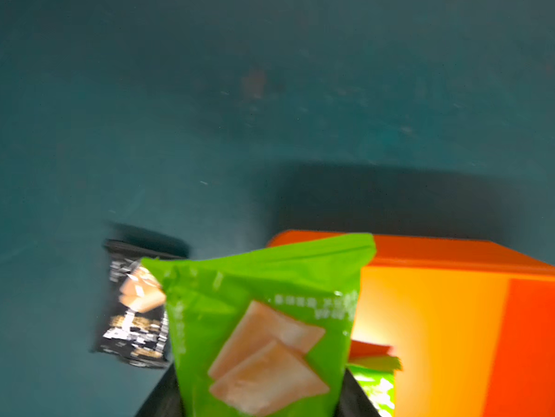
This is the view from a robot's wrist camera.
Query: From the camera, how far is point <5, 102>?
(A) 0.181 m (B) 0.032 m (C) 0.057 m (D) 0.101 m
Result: (A) 0.181 m
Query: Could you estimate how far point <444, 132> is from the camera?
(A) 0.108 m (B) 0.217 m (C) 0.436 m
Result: (B) 0.217 m
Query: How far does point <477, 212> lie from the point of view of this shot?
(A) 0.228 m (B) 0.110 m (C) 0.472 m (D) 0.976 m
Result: (A) 0.228 m
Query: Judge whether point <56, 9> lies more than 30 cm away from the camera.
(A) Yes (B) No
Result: (B) No
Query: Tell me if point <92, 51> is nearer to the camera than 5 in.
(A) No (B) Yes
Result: (A) No
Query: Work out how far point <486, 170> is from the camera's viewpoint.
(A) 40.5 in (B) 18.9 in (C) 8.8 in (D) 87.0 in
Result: (C) 8.8 in
